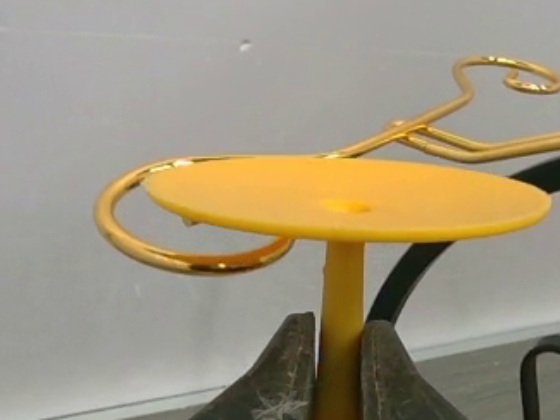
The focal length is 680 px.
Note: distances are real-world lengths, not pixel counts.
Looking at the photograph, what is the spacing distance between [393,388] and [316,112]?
0.326 m

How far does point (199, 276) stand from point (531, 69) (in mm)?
261

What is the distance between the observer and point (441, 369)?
513 mm

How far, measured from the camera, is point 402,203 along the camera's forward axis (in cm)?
13.0

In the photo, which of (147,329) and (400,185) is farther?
(147,329)

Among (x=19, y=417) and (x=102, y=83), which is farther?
(x=19, y=417)

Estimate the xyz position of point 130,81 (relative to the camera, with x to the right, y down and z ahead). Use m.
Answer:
(-0.077, -0.066, 0.364)

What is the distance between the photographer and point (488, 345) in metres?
0.551

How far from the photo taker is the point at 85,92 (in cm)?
35.8

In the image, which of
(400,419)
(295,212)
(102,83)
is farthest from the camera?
(102,83)

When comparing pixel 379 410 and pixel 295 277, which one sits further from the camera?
pixel 295 277

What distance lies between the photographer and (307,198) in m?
0.135

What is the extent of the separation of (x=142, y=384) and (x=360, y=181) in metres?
0.352

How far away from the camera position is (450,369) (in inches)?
20.24

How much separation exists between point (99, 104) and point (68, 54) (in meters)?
0.029

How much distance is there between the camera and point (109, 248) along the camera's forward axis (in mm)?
405

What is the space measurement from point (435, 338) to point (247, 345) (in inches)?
6.63

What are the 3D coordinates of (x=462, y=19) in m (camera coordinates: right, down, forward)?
(0.115, -0.119, 0.423)

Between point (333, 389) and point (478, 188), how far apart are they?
0.052 metres

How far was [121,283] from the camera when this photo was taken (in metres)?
0.418

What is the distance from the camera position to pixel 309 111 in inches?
16.24

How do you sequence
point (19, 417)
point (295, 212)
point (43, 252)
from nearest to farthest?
point (295, 212) < point (43, 252) < point (19, 417)

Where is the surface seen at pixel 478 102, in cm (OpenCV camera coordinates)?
(13.6, -7.4, 45.8)
